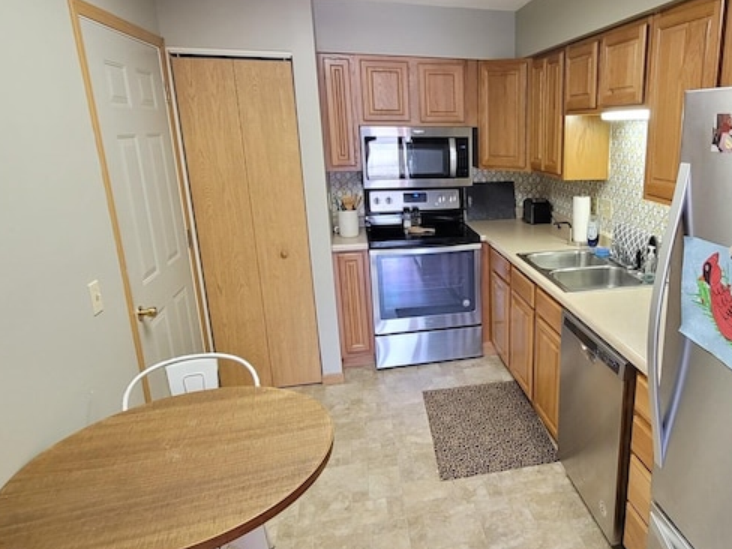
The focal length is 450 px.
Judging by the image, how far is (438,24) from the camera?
3.15m

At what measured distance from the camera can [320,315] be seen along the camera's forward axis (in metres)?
3.01

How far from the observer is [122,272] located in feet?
5.68

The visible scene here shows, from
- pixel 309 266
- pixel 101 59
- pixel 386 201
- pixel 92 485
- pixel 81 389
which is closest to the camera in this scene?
pixel 92 485

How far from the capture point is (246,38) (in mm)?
2504

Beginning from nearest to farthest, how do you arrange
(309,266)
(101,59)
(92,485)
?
(92,485), (101,59), (309,266)

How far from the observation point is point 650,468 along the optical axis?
1551 millimetres

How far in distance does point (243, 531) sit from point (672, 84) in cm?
210

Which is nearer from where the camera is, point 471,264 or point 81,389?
point 81,389

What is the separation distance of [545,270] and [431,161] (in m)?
1.27

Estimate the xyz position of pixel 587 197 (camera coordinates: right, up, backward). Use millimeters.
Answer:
(1370, 481, -2885)

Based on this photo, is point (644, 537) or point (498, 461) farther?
point (498, 461)

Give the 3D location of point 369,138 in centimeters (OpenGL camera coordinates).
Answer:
(2, 95, -317)

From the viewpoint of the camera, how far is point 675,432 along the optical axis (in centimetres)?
121

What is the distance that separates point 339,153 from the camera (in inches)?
123

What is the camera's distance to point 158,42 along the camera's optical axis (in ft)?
7.62

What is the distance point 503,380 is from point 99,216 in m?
2.59

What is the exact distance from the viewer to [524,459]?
2350 mm

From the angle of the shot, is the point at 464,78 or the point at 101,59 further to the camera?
the point at 464,78

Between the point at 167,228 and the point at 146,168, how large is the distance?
0.34 metres

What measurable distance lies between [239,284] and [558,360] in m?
1.87

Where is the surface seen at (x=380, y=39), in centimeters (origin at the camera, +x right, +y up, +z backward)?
(9, 159, -308)

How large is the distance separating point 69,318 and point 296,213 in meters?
1.60
